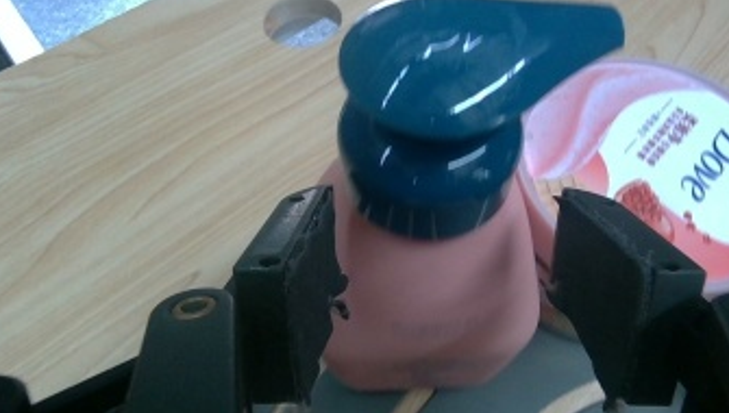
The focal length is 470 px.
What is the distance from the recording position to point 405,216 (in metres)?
0.095

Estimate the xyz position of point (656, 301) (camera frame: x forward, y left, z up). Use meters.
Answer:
(0.068, -0.044, -0.014)

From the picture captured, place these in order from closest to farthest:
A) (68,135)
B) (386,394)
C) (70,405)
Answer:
(70,405) < (386,394) < (68,135)

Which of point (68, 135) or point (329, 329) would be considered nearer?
point (329, 329)

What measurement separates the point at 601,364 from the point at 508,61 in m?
0.057

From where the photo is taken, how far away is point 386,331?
0.122 metres

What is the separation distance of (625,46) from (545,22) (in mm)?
247

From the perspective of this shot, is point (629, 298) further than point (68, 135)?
No

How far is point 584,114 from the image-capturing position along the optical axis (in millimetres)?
164

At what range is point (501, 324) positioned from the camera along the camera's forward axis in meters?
0.122

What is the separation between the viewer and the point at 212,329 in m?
0.066

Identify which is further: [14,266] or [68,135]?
[68,135]

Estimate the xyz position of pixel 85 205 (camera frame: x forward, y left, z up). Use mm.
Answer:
(247, 138, 1)

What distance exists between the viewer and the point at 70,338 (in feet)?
0.697

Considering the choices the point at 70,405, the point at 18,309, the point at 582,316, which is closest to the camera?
the point at 70,405

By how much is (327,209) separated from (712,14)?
0.329 m

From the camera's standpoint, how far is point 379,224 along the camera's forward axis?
4.00 inches

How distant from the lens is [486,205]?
0.095m

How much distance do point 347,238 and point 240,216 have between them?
0.499ft

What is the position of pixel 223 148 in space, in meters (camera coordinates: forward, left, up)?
(0.259, 0.075, 0.031)

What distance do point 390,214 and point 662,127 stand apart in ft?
0.400

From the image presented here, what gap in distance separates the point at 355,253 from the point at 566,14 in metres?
0.059

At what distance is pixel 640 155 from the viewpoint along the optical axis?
154 millimetres
